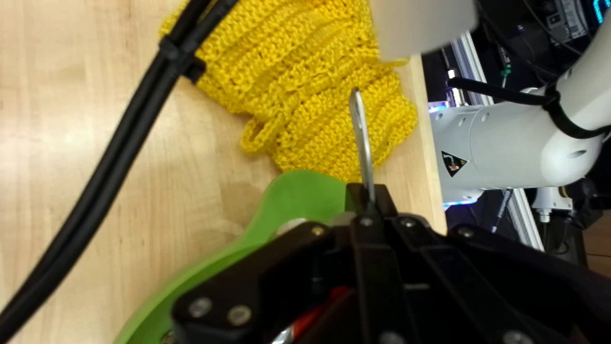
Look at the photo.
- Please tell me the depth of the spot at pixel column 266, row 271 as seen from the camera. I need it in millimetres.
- around 99 mm
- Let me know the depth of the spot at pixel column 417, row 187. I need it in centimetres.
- around 35.1 cm
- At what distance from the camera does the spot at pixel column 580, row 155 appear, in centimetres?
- around 37.7 cm
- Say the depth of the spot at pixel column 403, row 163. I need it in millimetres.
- around 346 mm
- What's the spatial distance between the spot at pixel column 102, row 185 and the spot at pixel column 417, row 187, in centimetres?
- around 30.2 cm
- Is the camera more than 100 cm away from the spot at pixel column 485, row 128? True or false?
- false
